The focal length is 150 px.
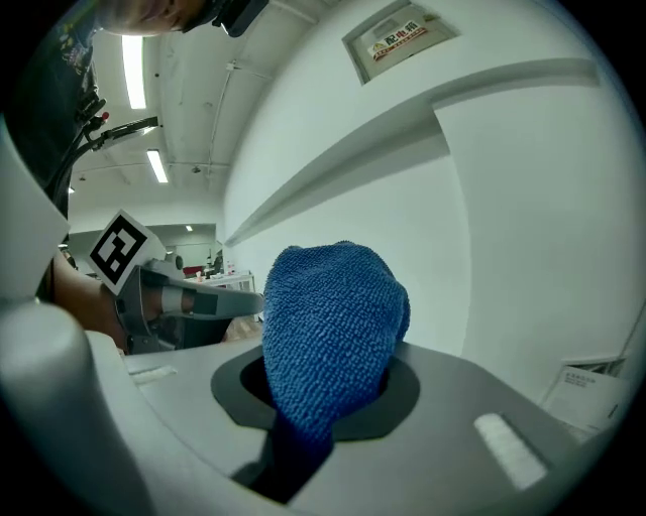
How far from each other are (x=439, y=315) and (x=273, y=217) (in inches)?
58.65

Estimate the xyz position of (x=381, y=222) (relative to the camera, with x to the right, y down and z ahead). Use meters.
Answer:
(0.250, -0.147, 0.631)

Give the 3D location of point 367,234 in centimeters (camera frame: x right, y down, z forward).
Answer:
(20.7, -10.1, 68.8)

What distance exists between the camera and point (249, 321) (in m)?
2.150

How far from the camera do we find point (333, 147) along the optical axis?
60.1 cm

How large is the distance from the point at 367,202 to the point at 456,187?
0.370m

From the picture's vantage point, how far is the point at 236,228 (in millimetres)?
2060

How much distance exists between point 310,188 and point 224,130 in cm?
240.9

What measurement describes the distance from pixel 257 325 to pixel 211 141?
322.8cm

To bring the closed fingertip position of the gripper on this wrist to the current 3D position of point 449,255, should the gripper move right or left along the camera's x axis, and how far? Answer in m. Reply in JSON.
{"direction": "right", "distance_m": 0.439}

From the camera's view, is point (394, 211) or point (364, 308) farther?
point (394, 211)

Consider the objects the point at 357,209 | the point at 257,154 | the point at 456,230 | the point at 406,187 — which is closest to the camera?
the point at 456,230

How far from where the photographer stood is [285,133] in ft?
2.954

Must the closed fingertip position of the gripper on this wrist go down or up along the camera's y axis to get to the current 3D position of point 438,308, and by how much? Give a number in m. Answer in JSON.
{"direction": "down", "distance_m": 0.142}

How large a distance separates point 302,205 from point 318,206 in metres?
0.188

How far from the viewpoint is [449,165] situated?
1.288 feet

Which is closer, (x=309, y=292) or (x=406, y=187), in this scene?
(x=309, y=292)

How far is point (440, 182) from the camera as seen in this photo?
43.0 cm

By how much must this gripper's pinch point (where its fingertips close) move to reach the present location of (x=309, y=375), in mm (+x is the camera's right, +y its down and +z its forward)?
(1, -6, -55)

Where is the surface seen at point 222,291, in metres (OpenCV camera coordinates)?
(-0.101, 0.036, 0.134)

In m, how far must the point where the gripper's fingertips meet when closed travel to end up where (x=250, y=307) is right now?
0.082

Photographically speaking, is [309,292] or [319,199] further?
[319,199]

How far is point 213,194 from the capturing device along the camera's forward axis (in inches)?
141.43

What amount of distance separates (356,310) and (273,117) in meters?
1.671

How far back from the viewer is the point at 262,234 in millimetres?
1708

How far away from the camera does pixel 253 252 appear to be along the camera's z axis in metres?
2.015

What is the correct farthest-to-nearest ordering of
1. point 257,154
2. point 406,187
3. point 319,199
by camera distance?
point 257,154
point 319,199
point 406,187
